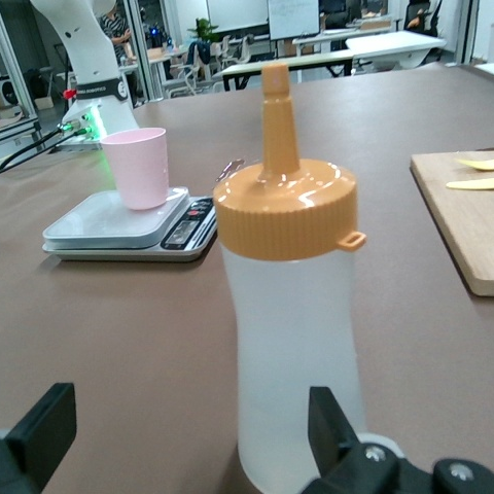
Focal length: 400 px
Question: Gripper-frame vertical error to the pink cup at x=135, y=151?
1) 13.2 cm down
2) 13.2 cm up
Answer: 2

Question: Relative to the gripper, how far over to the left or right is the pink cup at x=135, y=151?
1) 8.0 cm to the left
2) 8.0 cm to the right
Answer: 1

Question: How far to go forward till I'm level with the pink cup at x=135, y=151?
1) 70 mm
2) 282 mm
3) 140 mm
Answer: 2

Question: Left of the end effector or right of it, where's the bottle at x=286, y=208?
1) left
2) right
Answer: 2

